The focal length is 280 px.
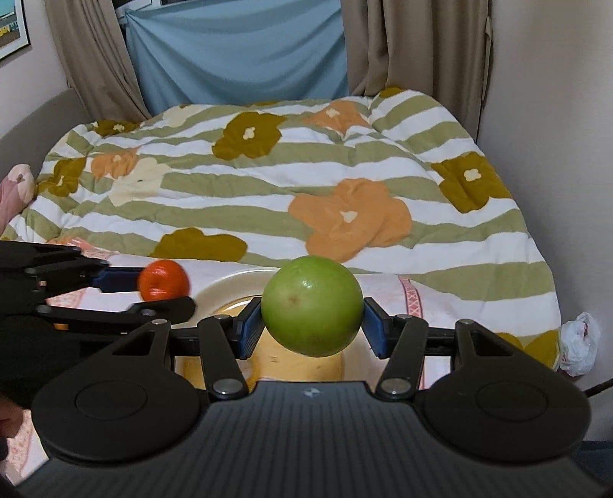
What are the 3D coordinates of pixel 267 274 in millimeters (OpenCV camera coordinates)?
(-45, 41, 301)

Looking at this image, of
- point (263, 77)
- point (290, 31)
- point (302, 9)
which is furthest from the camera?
point (263, 77)

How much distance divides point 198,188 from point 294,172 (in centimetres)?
28.1

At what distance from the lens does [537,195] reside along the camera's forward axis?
0.733m

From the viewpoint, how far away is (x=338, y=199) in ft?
2.249

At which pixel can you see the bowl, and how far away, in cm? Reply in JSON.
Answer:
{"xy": [226, 287], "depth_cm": 29.9}

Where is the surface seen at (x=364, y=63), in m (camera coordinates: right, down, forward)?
(0.219, -0.700, 0.998)

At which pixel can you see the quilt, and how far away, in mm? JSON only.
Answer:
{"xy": [268, 184], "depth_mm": 747}

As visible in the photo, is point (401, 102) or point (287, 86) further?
point (287, 86)

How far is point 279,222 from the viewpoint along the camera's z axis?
0.645m

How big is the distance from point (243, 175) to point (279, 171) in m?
0.103

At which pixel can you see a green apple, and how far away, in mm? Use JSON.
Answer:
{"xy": [312, 305], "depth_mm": 113}

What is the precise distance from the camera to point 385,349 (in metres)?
0.095

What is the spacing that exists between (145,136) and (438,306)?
4.271 ft

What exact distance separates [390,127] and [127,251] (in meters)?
0.918

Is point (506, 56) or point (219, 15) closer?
point (506, 56)

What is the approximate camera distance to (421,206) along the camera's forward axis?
62.9 cm

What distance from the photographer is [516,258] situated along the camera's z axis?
0.464 m

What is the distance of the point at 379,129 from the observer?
94.9 cm

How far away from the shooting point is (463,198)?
2.138 feet
